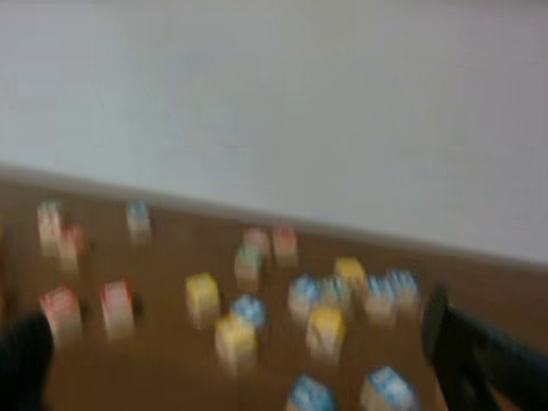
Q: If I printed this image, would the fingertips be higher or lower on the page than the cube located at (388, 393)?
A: higher
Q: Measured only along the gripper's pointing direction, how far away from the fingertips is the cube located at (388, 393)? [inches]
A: 5.9
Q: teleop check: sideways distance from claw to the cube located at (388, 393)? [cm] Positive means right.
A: 13.3
